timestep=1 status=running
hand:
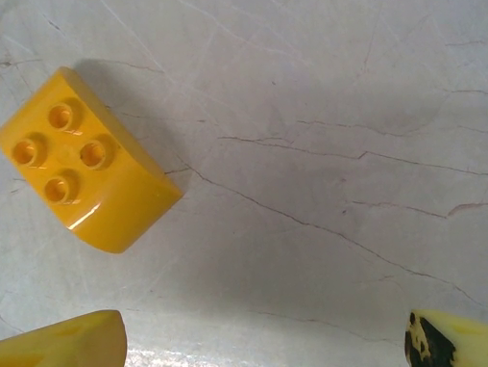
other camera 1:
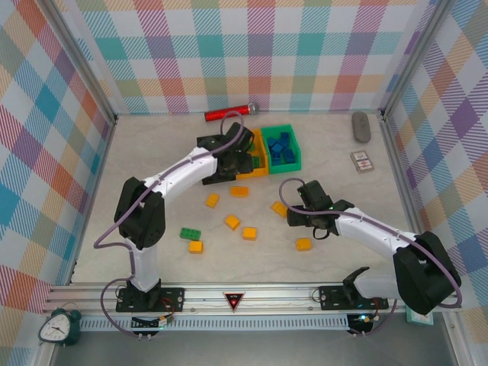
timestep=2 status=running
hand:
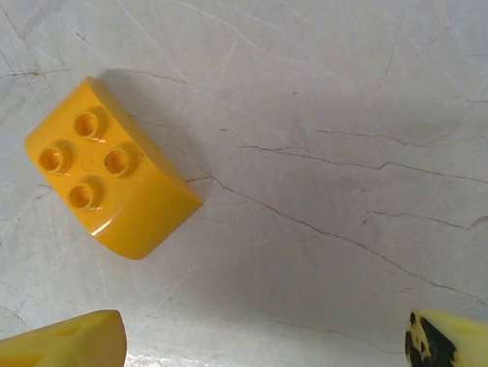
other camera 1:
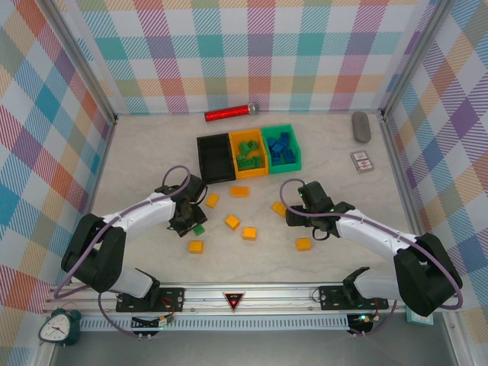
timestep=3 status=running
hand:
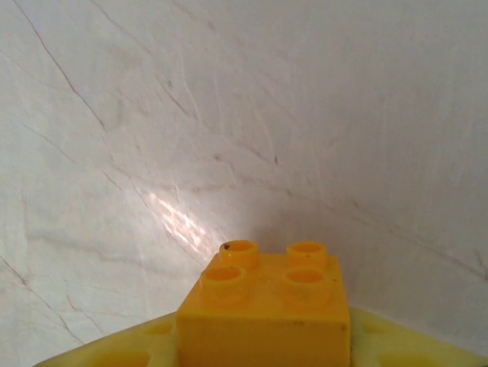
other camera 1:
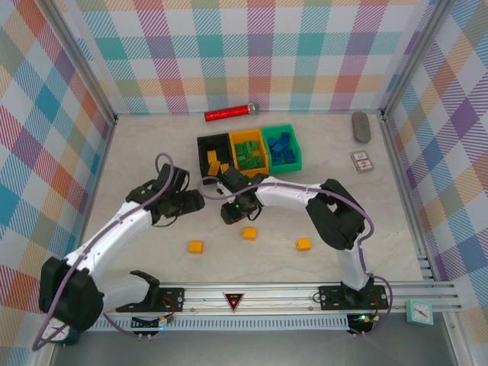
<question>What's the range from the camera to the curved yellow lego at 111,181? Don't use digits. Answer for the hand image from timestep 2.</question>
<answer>twelve centimetres</answer>
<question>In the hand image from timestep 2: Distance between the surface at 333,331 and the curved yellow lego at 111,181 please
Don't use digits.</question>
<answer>nine centimetres</answer>
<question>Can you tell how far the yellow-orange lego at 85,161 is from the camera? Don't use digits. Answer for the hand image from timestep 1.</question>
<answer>twelve centimetres</answer>
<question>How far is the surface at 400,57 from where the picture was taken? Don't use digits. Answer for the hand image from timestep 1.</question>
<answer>thirteen centimetres</answer>
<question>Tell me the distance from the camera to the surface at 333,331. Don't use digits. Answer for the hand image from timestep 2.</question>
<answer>thirteen centimetres</answer>
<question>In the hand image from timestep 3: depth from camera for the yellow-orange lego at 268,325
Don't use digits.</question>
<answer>seven centimetres</answer>
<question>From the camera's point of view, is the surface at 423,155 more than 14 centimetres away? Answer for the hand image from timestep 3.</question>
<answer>nope</answer>
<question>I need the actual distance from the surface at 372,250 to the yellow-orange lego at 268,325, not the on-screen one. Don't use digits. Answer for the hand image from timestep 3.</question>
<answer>four centimetres</answer>
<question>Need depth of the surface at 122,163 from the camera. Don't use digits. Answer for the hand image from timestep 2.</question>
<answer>twelve centimetres</answer>
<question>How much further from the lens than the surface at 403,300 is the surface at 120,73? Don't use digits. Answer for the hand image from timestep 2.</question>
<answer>two centimetres</answer>
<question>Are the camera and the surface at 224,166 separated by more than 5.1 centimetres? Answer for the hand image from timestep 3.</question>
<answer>yep</answer>
